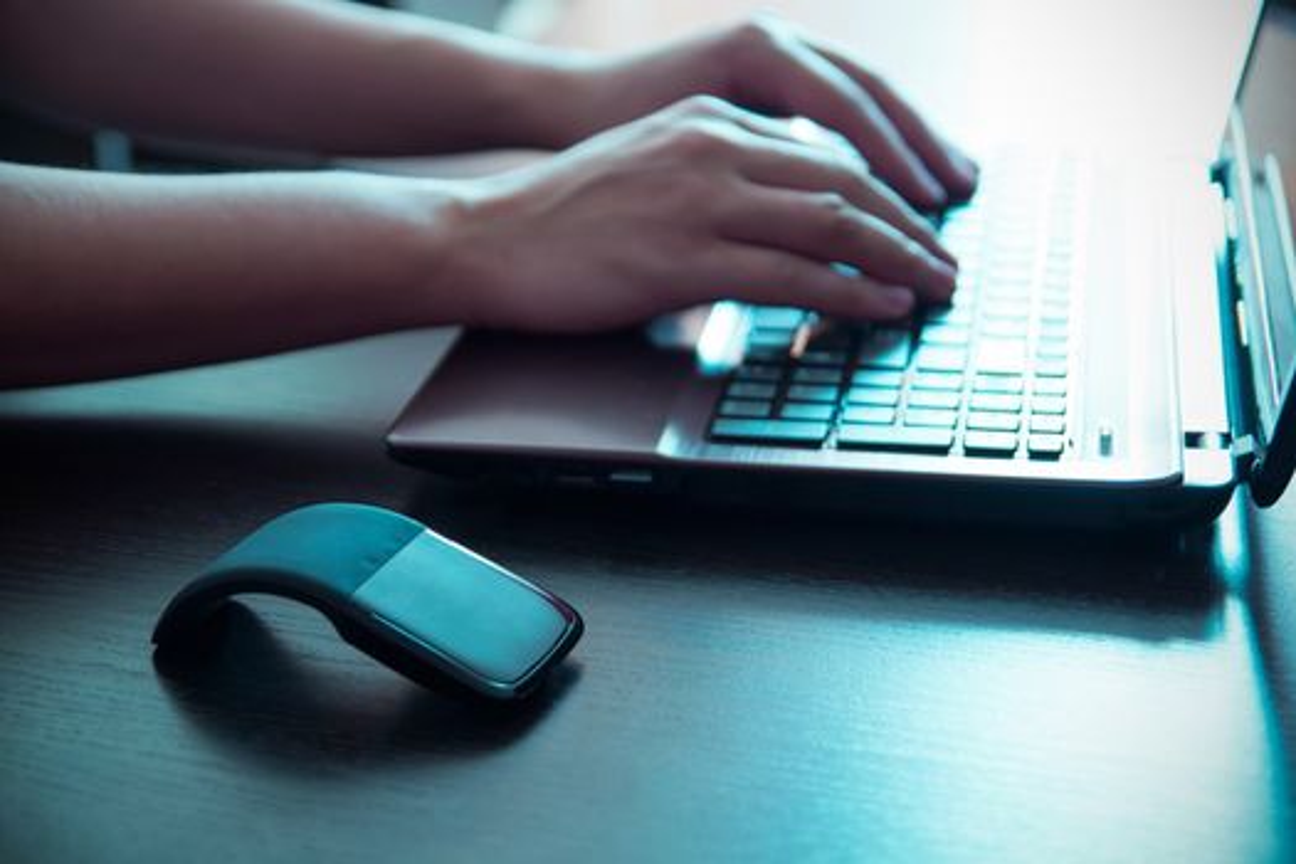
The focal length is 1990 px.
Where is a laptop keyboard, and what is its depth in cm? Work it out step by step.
Location: (936, 354)
Edges: (729, 443), (1075, 265)
Apparent size = √((1075 − 729)² + (443 − 265)²) = 389 px
True size ≈ 13.5 cm
Distance = focal length × true size ÷ apparent size = 1990 × 13.5 ÷ 389 = 69.1 cm
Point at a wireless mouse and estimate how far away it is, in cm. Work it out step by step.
Location: (391, 598)
Edges: (213, 564), (578, 638)
Apparent size = √((578 − 213)² + (638 − 564)²) = 372 px
True size ≈ 11.0 cm
Distance = focal length × true size ÷ apparent size = 1990 × 11.0 ÷ 372 = 58.8 cm
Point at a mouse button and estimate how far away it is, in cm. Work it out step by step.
Location: (465, 610)
Edges: (378, 571), (554, 648)
Apparent size = √((554 − 378)² + (648 − 571)²) = 192 px
True size ≈ 5.6 cm
Distance = focal length × true size ÷ apparent size = 1990 × 5.6 ÷ 192 = 58.0 cm
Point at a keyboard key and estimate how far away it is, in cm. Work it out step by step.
Location: (771, 430)
Edges: (712, 430), (825, 433)
Apparent size = √((825 − 712)² + (433 − 430)²) = 113 px
True size ≈ 3.8 cm
Distance = focal length × true size ÷ apparent size = 1990 × 3.8 ÷ 113 = 66.9 cm
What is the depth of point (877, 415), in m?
0.660
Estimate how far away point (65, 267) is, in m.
0.703
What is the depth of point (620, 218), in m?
0.746
